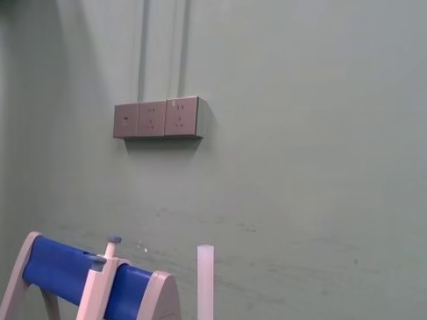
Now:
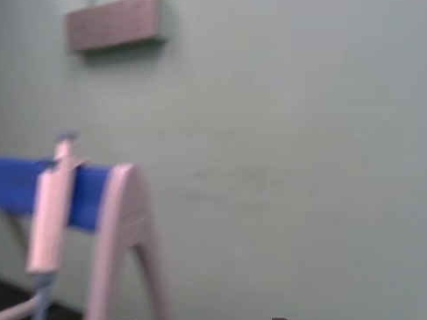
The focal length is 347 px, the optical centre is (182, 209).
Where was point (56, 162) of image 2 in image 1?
[101, 262]
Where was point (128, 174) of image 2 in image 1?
[164, 283]
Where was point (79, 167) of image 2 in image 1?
[119, 267]
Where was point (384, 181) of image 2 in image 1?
[402, 291]
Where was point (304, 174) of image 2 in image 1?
[324, 274]
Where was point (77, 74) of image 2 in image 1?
[119, 156]
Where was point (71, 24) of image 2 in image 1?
[118, 114]
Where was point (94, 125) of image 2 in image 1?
[128, 202]
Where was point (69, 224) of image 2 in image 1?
[106, 317]
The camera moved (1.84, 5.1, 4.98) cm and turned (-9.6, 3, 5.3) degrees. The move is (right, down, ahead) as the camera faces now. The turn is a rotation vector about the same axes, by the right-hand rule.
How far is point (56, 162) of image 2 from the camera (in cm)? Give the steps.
Match in image 1: (101, 262)
Lens distortion: small
Corrected for the turn = (101, 262) rotated by (9.6, -3, -5.3) degrees = (85, 212)
Shift in y = 212 − 162 = 50 px
Pixels from centre = 212 − 209 = 3 px
Depth = (focal length × move down − pixels from centre × move ahead) / shift = (347 × 5.1 − 3 × 4.98) / 50 = (1769.7 − 14.94) / 50 = 1754.76 / 50 = 35.1 cm
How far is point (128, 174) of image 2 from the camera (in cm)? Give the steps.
Match in image 1: (164, 283)
Lens distortion: small
Corrected for the turn = (164, 283) rotated by (9.6, -3, -5.3) degrees = (150, 226)
Shift in y = 226 − 174 = 52 px
Pixels from centre = 226 − 209 = 17 px
Depth = (focal length × move down − pixels from centre × move ahead) / shift = (347 × 5.1 − 17 × 4.98) / 52 = (1769.7 − 84.66) / 52 = 1685.04 / 52 = 32.4 cm
